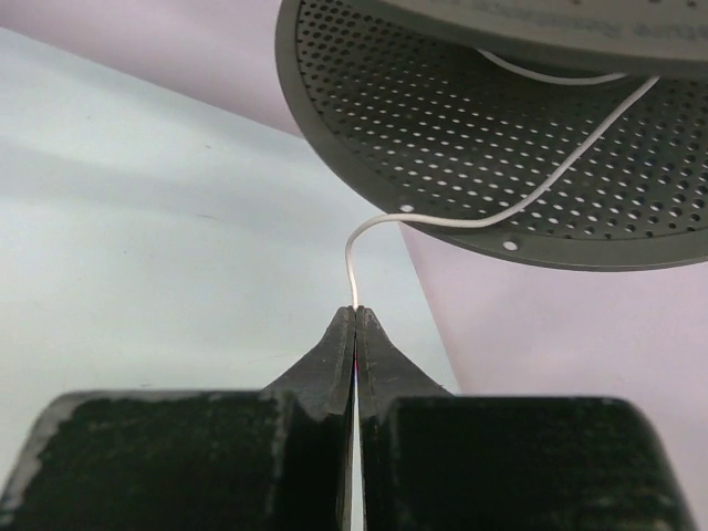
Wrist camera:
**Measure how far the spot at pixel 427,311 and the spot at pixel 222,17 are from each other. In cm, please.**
57.0 centimeters

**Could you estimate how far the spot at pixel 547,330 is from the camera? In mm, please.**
608 millimeters

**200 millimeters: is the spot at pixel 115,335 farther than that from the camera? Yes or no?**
yes

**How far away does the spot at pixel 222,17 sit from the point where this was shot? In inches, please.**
25.6 inches

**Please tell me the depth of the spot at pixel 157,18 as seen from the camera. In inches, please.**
24.7 inches

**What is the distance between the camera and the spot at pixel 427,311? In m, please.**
0.756 meters

